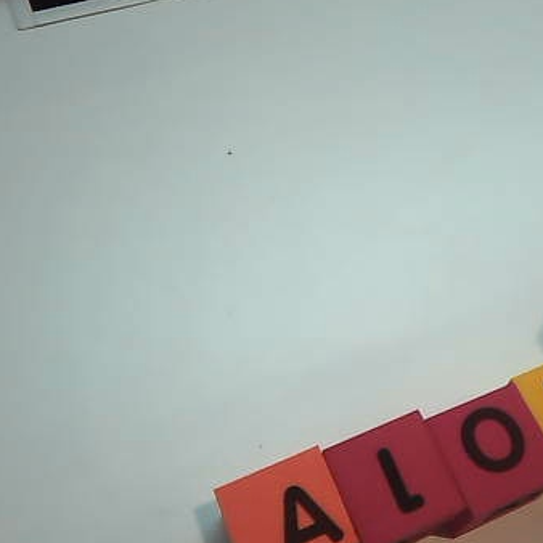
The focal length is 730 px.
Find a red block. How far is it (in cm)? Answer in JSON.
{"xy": [396, 484], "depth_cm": 33.6}
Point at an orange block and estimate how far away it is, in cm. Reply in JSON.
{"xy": [285, 514], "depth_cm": 32.6}
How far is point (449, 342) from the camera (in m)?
0.433
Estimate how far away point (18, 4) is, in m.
0.539
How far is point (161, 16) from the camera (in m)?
0.545
